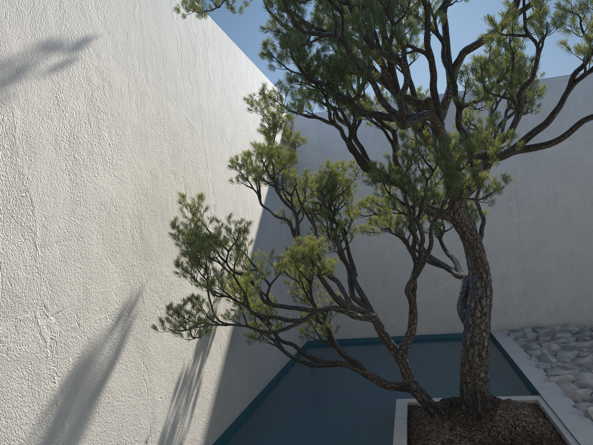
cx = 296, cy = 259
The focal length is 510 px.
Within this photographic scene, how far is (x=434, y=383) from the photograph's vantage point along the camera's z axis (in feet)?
14.0

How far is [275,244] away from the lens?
5.22 meters

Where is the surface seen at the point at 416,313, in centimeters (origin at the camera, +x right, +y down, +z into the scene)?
(72, 33, 308)

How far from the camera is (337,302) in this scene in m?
2.94

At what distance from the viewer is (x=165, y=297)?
9.26 ft

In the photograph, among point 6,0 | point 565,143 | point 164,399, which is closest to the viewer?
point 6,0

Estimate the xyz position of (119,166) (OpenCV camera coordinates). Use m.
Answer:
(-0.86, -0.45, 2.48)

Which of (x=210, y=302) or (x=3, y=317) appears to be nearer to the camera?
(x=3, y=317)

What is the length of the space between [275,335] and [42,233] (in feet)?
5.87

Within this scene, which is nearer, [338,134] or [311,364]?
[311,364]

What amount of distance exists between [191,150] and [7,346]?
6.36ft

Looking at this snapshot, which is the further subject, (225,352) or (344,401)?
(344,401)

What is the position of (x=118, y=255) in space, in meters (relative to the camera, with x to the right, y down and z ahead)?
(-0.84, -0.02, 2.41)

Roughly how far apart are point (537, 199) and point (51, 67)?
5.16 meters

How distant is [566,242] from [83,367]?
5275 mm

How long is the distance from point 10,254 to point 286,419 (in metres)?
2.48

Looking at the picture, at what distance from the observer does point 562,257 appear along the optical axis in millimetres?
5667

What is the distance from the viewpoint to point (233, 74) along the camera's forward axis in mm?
4332

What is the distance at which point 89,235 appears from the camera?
220 centimetres

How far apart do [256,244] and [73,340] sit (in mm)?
2644

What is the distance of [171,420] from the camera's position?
2.78 meters

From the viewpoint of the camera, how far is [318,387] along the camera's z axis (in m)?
4.46

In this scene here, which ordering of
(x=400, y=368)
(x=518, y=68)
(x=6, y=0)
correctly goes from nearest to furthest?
(x=6, y=0) < (x=518, y=68) < (x=400, y=368)
